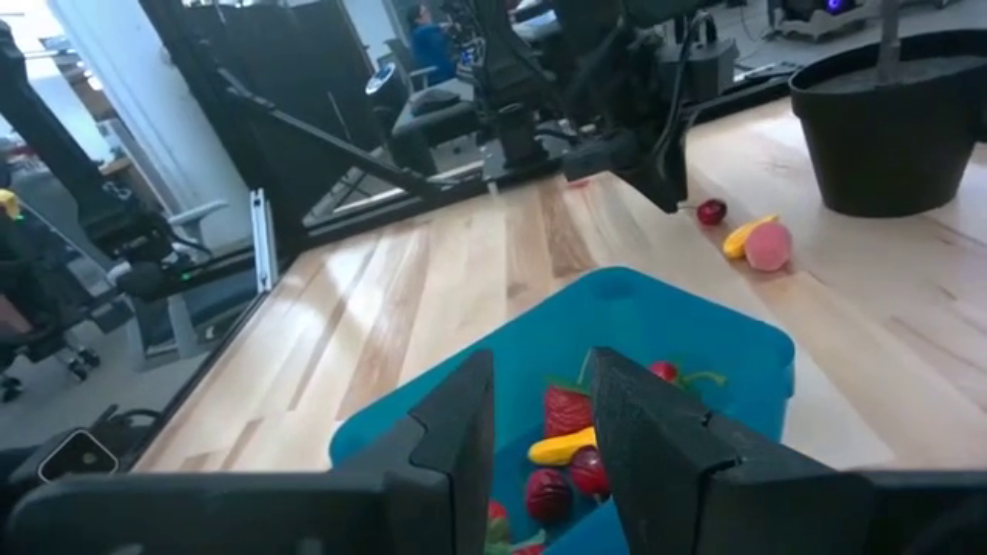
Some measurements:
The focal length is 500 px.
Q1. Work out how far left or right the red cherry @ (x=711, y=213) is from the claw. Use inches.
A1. right: 6.8 in

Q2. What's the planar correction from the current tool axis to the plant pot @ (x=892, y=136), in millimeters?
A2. right: 247 mm; up: 30 mm

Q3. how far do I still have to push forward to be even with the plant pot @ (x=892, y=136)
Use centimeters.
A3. 23.9 cm

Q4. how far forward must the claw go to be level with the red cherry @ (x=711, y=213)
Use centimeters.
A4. 32.4 cm

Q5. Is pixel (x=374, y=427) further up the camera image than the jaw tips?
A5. no

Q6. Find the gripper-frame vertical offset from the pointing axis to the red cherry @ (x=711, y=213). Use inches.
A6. down: 1.6 in

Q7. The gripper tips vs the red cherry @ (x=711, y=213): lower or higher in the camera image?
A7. lower

